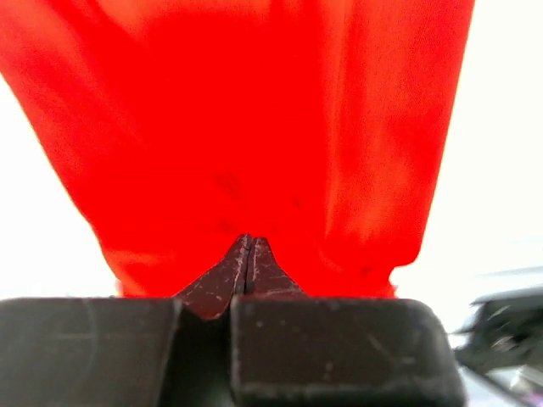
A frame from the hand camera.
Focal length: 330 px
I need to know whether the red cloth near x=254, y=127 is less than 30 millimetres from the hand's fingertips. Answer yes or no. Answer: No.
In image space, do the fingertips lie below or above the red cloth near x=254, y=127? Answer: Below.
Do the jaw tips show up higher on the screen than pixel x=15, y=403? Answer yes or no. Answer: Yes.
